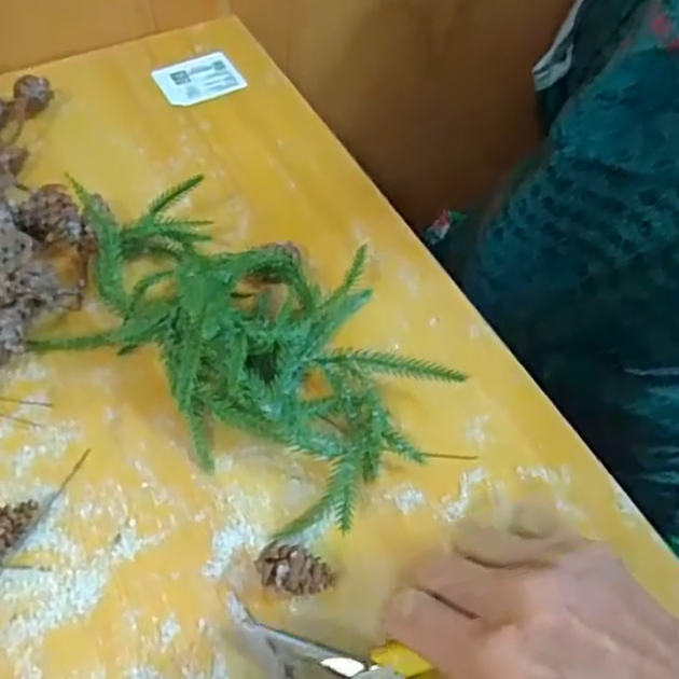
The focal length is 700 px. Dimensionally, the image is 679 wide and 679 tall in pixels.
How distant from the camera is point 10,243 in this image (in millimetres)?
375

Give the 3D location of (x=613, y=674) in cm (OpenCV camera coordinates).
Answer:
(8.8, 10.7, 22.3)

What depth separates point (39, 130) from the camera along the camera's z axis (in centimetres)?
48.9

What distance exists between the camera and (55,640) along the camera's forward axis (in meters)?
0.302

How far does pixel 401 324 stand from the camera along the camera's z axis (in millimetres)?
406

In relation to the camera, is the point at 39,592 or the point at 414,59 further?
the point at 414,59

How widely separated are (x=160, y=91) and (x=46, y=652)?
1.286 feet

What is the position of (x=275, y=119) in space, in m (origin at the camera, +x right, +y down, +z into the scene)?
(-0.047, -0.160, 0.508)

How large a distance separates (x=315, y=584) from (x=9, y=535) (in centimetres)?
13.8

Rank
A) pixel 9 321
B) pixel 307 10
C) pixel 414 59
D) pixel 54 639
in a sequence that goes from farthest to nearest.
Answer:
pixel 414 59
pixel 307 10
pixel 9 321
pixel 54 639

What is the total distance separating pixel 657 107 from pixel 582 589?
0.950 feet

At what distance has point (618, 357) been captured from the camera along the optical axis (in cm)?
57.5

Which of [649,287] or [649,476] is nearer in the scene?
[649,287]

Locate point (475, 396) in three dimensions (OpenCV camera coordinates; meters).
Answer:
(0.074, 0.031, 0.378)

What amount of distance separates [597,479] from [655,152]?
21.0cm

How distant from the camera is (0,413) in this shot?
0.360 m

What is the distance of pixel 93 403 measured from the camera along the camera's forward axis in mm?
369

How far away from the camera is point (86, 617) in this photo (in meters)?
0.308

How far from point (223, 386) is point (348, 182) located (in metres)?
0.187

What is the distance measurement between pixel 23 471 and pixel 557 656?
0.850 feet

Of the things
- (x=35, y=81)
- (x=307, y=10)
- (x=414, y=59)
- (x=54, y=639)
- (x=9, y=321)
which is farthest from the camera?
(x=414, y=59)

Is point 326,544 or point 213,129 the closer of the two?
point 326,544

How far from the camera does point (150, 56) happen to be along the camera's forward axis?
55.3 cm
